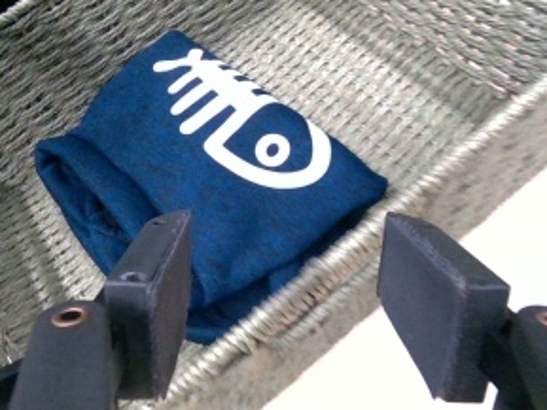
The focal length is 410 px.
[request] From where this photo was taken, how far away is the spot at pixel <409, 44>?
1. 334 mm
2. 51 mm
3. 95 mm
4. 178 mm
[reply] 1. 334 mm
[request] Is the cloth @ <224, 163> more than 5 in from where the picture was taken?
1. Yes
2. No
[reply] 1. Yes
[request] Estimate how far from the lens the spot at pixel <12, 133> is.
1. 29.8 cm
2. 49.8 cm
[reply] 1. 29.8 cm
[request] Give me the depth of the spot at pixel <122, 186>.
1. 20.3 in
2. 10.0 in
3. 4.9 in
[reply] 2. 10.0 in
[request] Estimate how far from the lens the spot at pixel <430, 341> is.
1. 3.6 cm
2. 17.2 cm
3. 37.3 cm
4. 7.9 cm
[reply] 4. 7.9 cm
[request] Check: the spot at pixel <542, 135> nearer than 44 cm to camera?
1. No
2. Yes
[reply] 2. Yes
